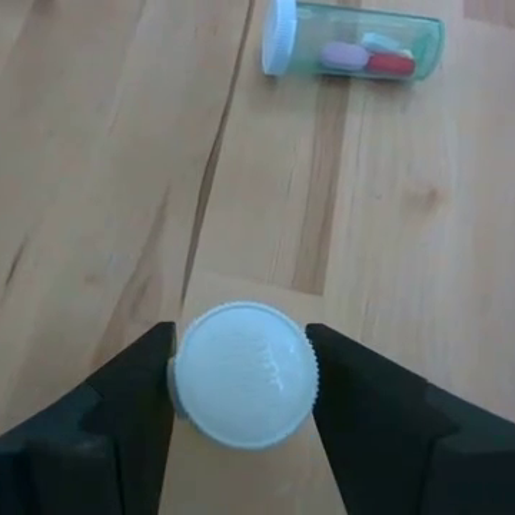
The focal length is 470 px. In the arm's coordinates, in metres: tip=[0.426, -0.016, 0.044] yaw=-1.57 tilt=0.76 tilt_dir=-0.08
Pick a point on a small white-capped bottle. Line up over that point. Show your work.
Small white-capped bottle: pixel (245, 375)
Going straight down, the gripper lands at: (242, 342)
Gap right in the picture ≈ -0.004 m
Gap up in the picture ≈ -0.012 m
Picture right, in the arm's axes = (cos(yaw), sin(yaw)) = (cos(-1.57), sin(-1.57)) = (0.001, -1.000)
Picture up, in the arm's axes = (-sin(yaw), cos(yaw)) = (1.000, 0.001)
Move = gap right * picture right + gap up * picture up = -0.004 * (0.001, -1.000) + (-0.012) * (1.000, 0.001) = (-0.012, 0.004) m
Goal = tip + move = (0.426, -0.016) + (-0.012, 0.004) = (0.414, -0.012) m
Distance to move = sqrt((-0.012)^2 + 0.004^2) = 0.013 m
Lined up already (within 0.02 m)? 0.013 < 0.02, so yes
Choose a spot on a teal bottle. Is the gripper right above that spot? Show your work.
Teal bottle: pixel (354, 40)
Going straight down, the gripper lands at: (242, 342)
Gap right in the picture ≈ 0.049 m
Gap up in the picture ≈ 0.118 m
Picture right, in the arm's axes = (cos(yaw), sin(yaw)) = (cos(-1.57), sin(-1.57)) = (0.001, -1.000)
Picture up, in the arm's axes = (-sin(yaw), cos(yaw)) = (1.000, 0.001)
Move = gap right * picture right + gap up * picture up = 0.049 * (0.001, -1.000) + 0.118 * (1.000, 0.001) = (0.118, -0.049) m
Goal = tip + move = (0.426, -0.016) + (0.118, -0.049) = (0.544, -0.065) m
Distance to move = sqrt(0.118^2 + (-0.049)^2) = 0.128 m
Lined up (within 0.02 m)? 0.128 >= 0.02, so no
